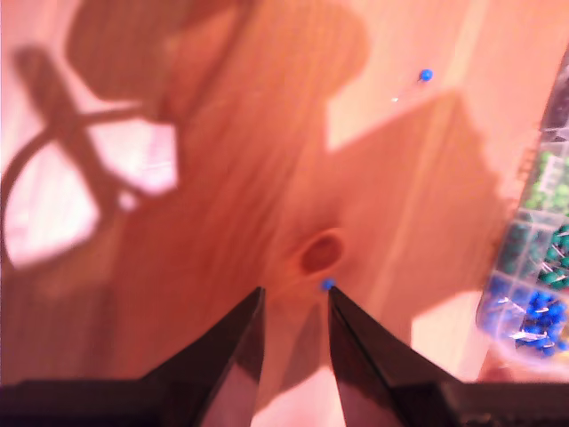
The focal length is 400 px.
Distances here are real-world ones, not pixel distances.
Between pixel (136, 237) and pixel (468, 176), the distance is 4.6 in.
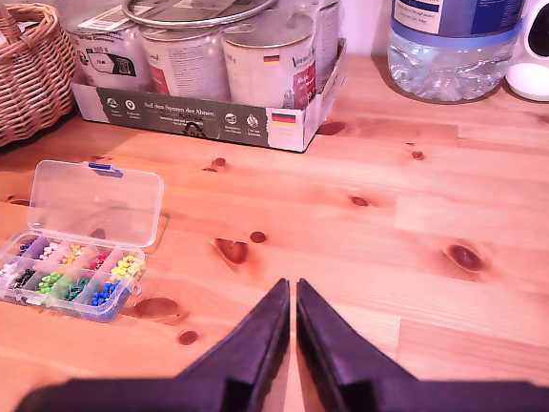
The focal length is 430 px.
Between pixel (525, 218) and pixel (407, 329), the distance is 6.5 in.
